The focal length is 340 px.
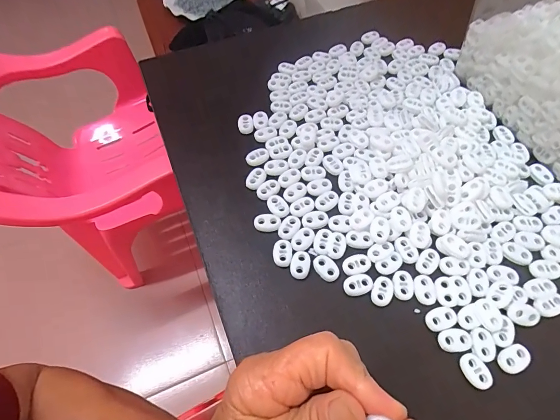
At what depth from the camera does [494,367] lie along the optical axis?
0.233 meters

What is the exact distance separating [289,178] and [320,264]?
0.085m

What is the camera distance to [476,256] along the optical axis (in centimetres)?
26.8

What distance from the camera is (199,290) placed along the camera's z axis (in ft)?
3.457

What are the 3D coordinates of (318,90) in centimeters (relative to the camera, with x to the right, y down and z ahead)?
(4.2, -12.8, 36.7)

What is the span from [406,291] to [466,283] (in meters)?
0.047

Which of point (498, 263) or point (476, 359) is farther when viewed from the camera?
point (498, 263)

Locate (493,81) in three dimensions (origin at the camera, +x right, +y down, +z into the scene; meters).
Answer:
(0.207, -0.125, 0.333)

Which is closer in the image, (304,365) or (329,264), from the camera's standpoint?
(304,365)

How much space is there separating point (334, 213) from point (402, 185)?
6.3 cm

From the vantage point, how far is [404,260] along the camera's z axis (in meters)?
0.271

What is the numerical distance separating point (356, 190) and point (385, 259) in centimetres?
6.5

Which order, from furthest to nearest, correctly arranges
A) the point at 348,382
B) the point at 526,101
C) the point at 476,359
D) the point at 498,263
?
the point at 526,101 → the point at 498,263 → the point at 476,359 → the point at 348,382

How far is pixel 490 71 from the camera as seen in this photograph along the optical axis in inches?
13.06

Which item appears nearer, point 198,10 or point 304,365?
point 304,365

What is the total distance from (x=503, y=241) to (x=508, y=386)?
107mm

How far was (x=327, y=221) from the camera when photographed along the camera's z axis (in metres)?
0.289

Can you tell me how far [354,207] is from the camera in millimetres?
290

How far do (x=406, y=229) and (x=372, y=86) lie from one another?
0.172 meters

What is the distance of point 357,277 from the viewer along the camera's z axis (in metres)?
0.264

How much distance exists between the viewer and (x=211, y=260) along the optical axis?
277 millimetres

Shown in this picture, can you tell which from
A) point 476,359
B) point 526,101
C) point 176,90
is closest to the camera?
point 476,359

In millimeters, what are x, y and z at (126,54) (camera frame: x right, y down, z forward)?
(-388, -392, 863)
